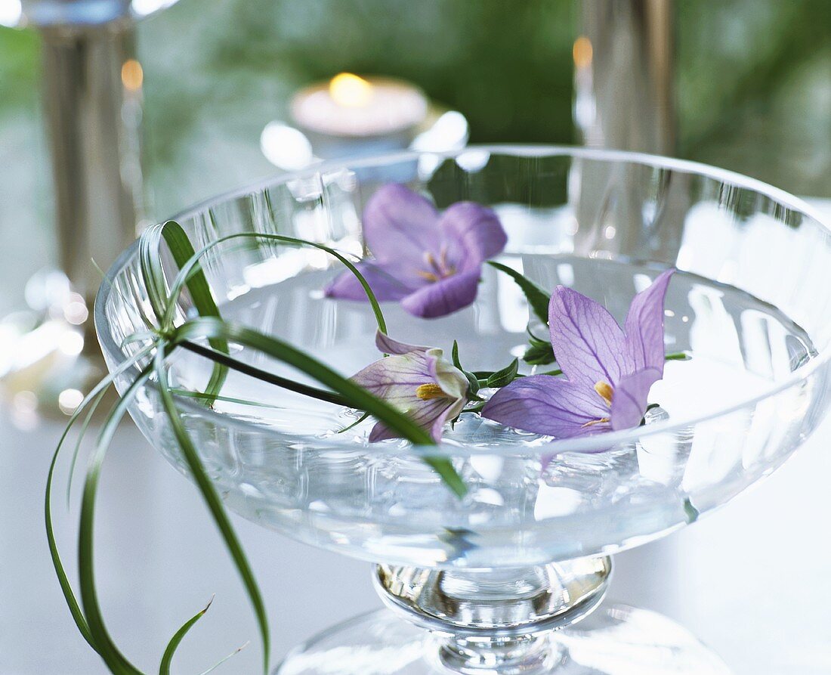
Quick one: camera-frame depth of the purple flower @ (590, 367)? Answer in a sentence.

The camera is 48.9 centimeters from the purple flower @ (590, 367).

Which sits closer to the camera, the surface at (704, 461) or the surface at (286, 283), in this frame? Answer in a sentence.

Pretty sure it's the surface at (704, 461).

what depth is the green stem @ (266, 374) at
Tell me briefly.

Looks like 47.3 centimeters.

